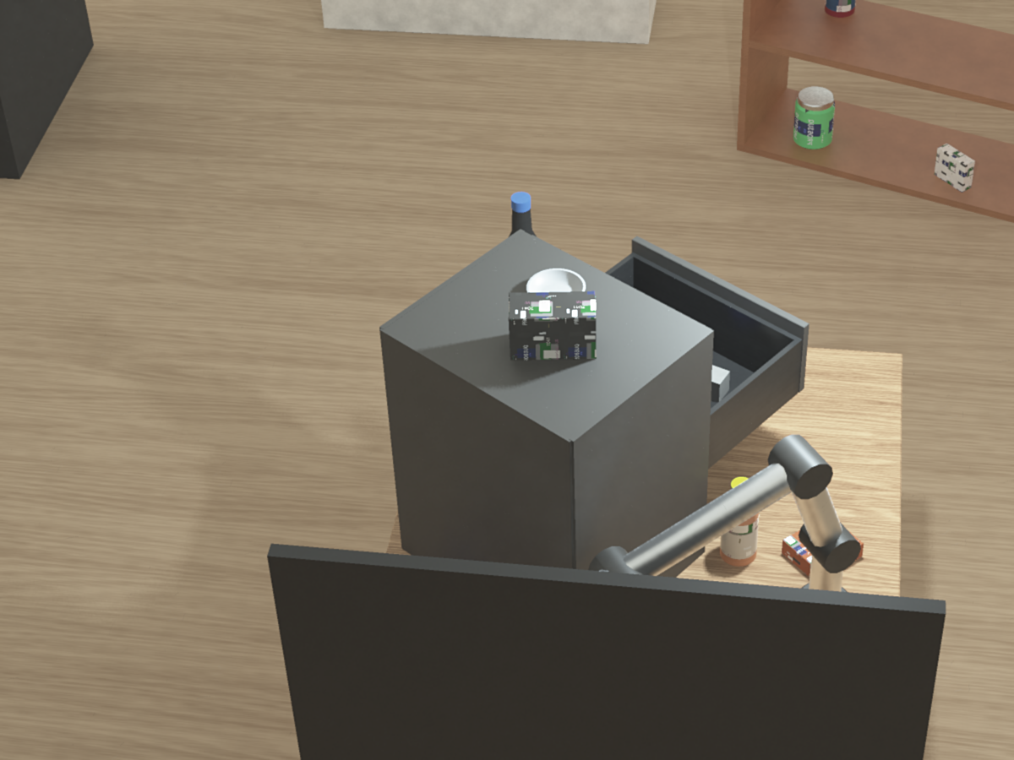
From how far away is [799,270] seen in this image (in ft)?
14.55

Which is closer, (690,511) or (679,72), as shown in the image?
(690,511)

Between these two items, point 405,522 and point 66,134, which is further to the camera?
point 66,134

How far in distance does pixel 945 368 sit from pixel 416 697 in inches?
79.51

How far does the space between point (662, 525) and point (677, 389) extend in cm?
23.6

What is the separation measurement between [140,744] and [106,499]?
0.62 metres

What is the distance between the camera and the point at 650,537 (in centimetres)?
282.8

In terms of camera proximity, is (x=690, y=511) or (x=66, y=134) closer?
(x=690, y=511)

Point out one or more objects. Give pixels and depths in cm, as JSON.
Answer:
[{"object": "box", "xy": [552, 325], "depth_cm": 263.3}]

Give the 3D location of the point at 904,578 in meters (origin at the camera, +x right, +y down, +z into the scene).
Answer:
(0.727, 0.362, 3.753)

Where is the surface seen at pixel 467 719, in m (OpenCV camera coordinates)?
(-0.048, 0.412, 2.487)

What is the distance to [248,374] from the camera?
13.927 feet

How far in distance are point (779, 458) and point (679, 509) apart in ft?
0.84

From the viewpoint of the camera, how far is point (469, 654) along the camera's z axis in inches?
94.73

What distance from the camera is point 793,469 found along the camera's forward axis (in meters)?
2.62

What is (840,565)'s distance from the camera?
277.0 centimetres

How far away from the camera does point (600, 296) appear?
2765mm

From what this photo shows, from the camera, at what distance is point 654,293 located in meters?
3.12
